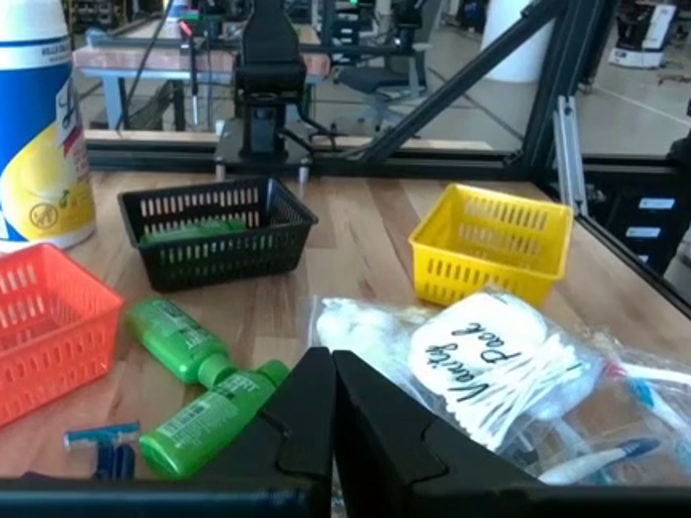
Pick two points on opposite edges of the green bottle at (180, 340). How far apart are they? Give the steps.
Physical size ≈ 3.6 cm
Edges: (161, 363), (196, 324)
Size in pixels = sqrt((196 - 161)^2 + (363 - 324)^2) = 52 px
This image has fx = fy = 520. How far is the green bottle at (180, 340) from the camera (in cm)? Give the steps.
Depth = focal length * physical size / size in pixels = 520 * 3.6 / 52 = 36.0 cm
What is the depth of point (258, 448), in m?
0.066
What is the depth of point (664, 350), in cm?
39.5
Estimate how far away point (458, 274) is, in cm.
40.7
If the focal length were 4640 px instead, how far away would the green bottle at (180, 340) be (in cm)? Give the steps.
Depth = focal length * physical size / size in pixels = 4640 * 3.6 / 52 = 321.2 cm
